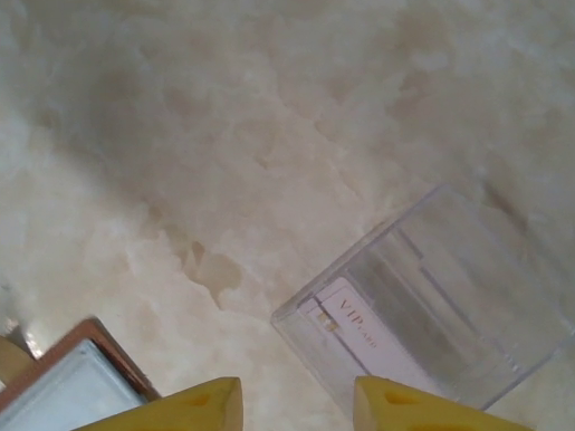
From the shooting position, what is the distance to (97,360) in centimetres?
25.8

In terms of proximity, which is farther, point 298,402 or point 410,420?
point 298,402

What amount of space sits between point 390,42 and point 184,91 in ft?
0.472

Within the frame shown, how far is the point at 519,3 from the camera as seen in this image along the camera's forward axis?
311mm

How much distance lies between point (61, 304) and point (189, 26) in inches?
7.91

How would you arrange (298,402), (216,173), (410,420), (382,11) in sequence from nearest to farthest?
(410,420) → (298,402) → (216,173) → (382,11)

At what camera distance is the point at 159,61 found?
0.984 ft

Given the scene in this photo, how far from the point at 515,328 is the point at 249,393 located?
0.568 ft

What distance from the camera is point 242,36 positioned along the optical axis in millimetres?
304

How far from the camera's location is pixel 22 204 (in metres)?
0.282

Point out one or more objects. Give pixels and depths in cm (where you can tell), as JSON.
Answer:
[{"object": "card holder", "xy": [51, 388], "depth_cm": 25.4}, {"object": "clear plastic tray", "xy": [475, 306]}]

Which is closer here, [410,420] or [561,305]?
[410,420]

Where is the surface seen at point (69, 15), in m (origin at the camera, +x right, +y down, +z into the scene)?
(-0.148, -0.136, 0.304)

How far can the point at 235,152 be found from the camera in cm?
29.0

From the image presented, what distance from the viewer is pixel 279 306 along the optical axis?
27.4cm

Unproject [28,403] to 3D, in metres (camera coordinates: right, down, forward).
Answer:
(-0.151, 0.110, 0.253)

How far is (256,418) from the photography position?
26.3 centimetres

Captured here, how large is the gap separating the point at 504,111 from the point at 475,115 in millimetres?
21
